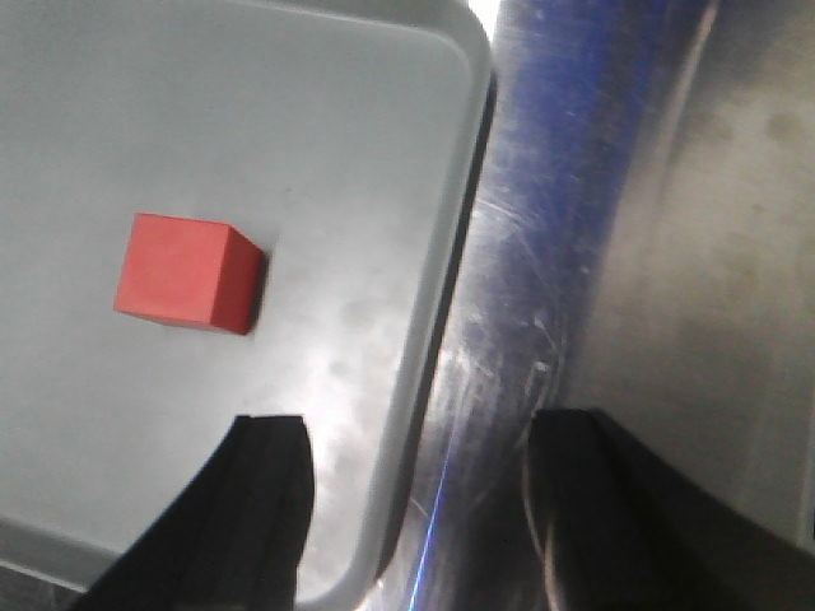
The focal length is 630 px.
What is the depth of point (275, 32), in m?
0.272
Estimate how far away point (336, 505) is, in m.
0.236
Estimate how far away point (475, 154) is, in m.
0.256
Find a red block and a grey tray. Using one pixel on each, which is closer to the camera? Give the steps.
Red block: pixel (191, 270), depth ~ 21.8 cm
Grey tray: pixel (310, 126), depth ~ 26.3 cm
Depths: 21.8 < 26.3
Answer: red block
